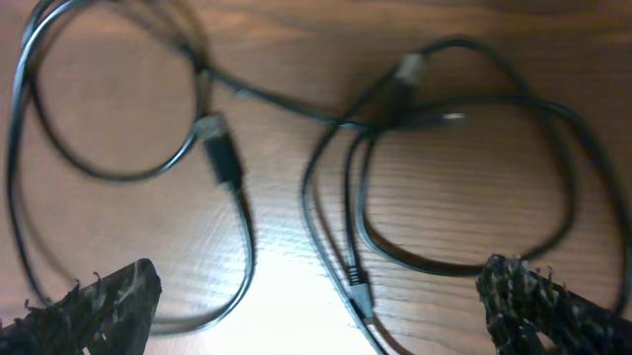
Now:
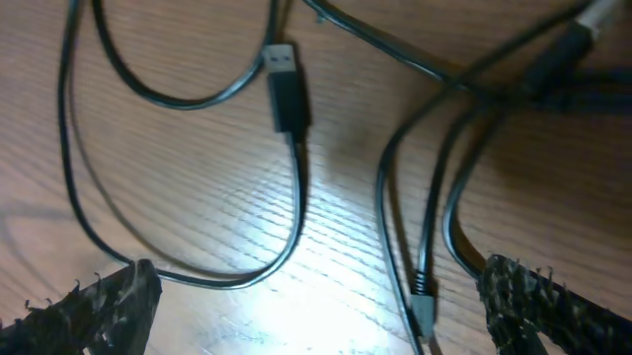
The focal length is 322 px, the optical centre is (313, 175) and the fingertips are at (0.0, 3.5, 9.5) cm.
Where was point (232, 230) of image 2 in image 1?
[196, 275]
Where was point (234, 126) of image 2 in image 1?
[181, 187]
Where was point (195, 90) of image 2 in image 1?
[141, 166]
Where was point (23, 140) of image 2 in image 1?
out of view
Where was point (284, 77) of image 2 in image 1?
[217, 140]
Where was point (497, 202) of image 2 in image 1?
[394, 200]
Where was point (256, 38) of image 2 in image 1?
[188, 115]
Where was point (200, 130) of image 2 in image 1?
[152, 198]
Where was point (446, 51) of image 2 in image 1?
[332, 102]
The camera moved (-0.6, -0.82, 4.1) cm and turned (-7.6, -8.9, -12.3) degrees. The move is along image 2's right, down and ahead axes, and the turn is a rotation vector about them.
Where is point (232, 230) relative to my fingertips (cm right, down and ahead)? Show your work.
In image 1: (196, 275)
Lens distortion: small
Corrected for the turn = (196, 275) rotated by (7.6, 8.9, 12.3) degrees = (239, 207)
Parallax in y = 207 − 230 = -23 px
Pixels from centre = 207 − 175 = 32 px
Depth = (focal length × move down − pixels from centre × move ahead) ÷ parallax = (322 × (-0.82) − 32 × 4.1) ÷ (-23) = (-264.04 − 131.2) ÷ (-23) = -395.24 ÷ (-23) = 17.2 cm
Right of the camera = (x − centre x) × depth ÷ focal length = (232 − 313) × 17.2 ÷ 322 = -4.3 cm
Down from the camera = (y − centre y) × depth ÷ focal length = (230 − 175) × 17.2 ÷ 322 = 2.9 cm
From the fingertips = (right, down, depth) − fingertips = (-4.3, 2.9, 17.2) − (0.0, 3.5, 9.5) = (-4.3, -0.6, 7.7) cm
Between the fingers? no
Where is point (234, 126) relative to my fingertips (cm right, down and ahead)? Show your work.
In image 1: (181, 187)
Lens distortion: small
Corrected for the turn = (181, 187) rotated by (7.6, 8.9, 12.3) degrees = (240, 123)
Parallax in x = 240 − 234 = 6 px, too small to triangulate
Depth ≈ 16.6 cm
Right of the camera = (x − centre x) × depth ÷ focal length = (234 − 313) × 16.6 ÷ 322 = -4.1 cm
Down from the camera = (y − centre y) × depth ÷ focal length = (126 − 175) × 16.6 ÷ 322 = -2.5 cm
From the fingertips = (right, down, depth) − fingertips = (-4.1, -2.5, 16.6) − (0.0, 3.5, 9.5) = (-4.1, -6.0, 7.1) cm
Between the fingers? no
